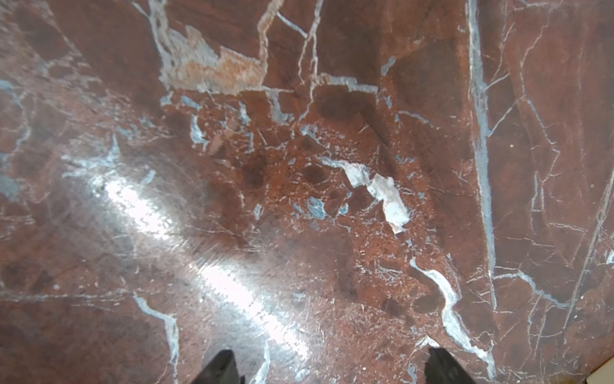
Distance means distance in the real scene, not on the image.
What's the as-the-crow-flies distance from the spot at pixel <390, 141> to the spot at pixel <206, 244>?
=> 91 mm
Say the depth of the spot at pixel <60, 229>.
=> 114 mm
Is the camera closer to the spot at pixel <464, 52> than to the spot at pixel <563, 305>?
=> Yes
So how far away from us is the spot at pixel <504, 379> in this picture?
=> 193 mm
